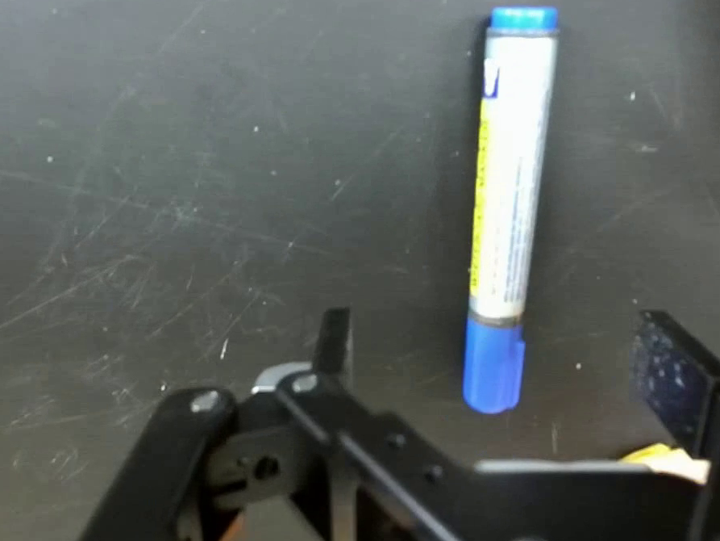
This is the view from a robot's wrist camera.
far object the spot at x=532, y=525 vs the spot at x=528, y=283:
the spot at x=528, y=283
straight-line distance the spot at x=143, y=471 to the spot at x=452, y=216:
4.8 inches
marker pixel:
x=509, y=178
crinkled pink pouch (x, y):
no crinkled pink pouch visible
